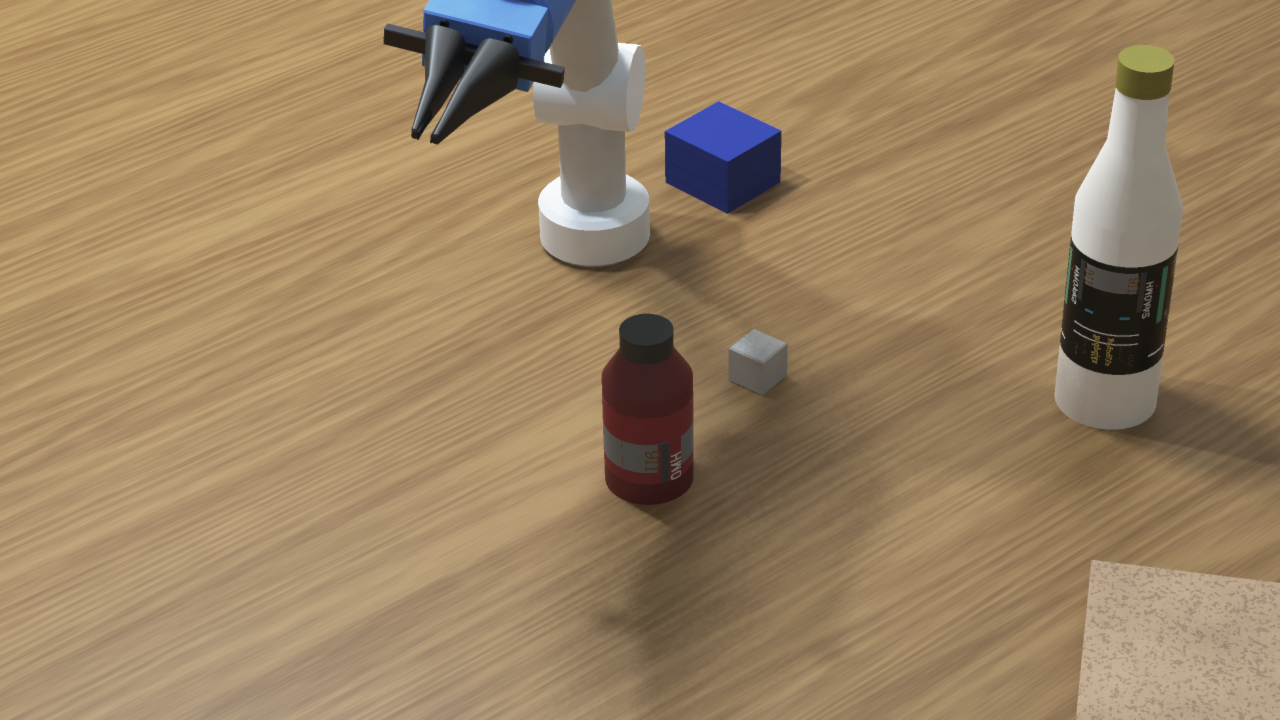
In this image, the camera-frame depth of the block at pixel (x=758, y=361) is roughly 1.5 m.
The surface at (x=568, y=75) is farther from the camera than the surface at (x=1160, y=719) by 0.3 m.
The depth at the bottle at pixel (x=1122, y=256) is 1.4 m.
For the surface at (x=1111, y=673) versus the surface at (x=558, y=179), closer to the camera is the surface at (x=1111, y=673).
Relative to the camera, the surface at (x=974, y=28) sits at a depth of 1.8 m.
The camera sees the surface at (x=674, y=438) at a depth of 1.4 m.
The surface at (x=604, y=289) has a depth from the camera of 1.6 m.
